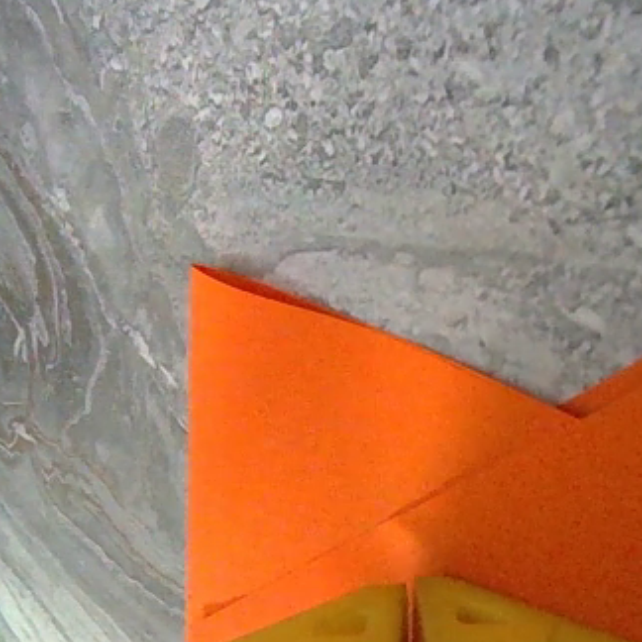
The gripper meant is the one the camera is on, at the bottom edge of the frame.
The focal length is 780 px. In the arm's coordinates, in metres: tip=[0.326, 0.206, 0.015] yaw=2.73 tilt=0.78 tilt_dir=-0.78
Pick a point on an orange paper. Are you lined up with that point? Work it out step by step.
Orange paper: pixel (359, 460)
Going straight down, the gripper lands at: (429, 609)
Error right in the image ~ -0.009 m
Error up in the image ~ 0.018 m
Image right, in the arm's axes = (cos(yaw), sin(yaw)) = (cos(2.73), sin(2.73)) = (-0.916, 0.400)
Image up, in the arm's axes = (-sin(yaw), cos(yaw)) = (-0.400, -0.916)
Move = error right * image right + error up * image up = -0.009 * (-0.916, 0.400) + 0.018 * (-0.400, -0.916) = (0.001, -0.020) m
New position = tip + move = (0.326, 0.206) + (0.001, -0.020) = (0.327, 0.186) m
Length of the move = sqrt(0.001**2 + (-0.020)**2) = 0.02002 m
Lined up (within 0.02 m)? 0.02002 >= 0.02, so no
